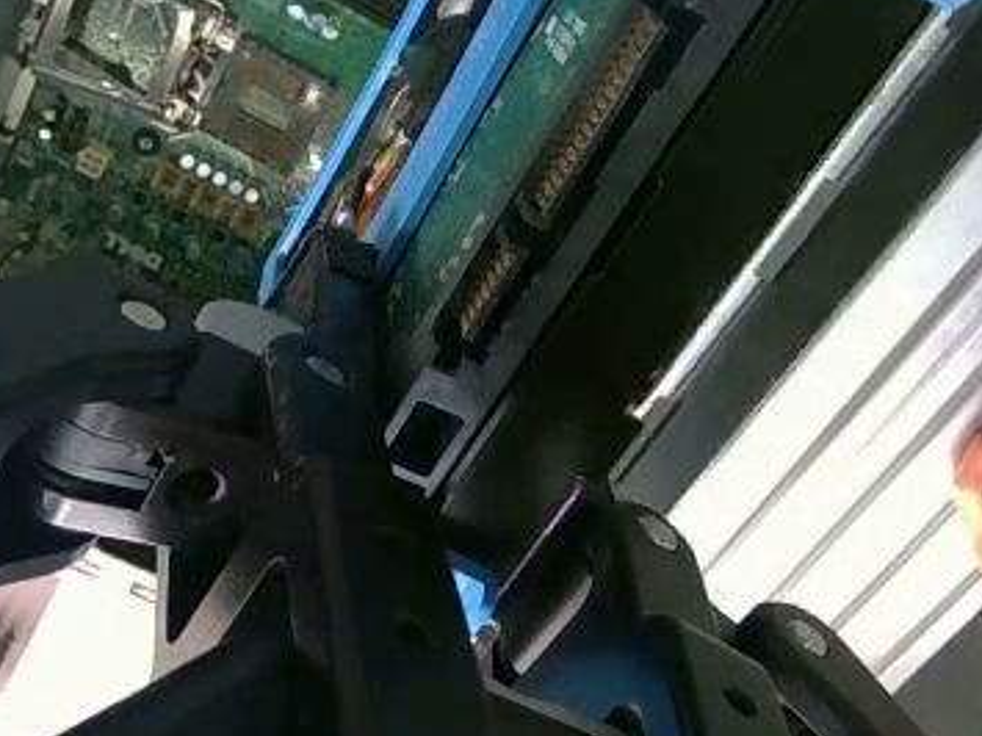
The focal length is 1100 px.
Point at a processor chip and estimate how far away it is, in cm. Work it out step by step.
Position in the image: (269, 103)
Edges: (219, 82), (316, 130)
Apparent size = sqrt((316 - 219)^2 + (130 - 82)^2) = 108 px
Real size: about 4.3 cm
Distance = focal length * real size / apparent size = 1100 * 4.3 / 108 = 43.8 cm
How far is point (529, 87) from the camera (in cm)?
13.7
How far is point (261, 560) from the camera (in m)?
0.097
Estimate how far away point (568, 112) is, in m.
0.122
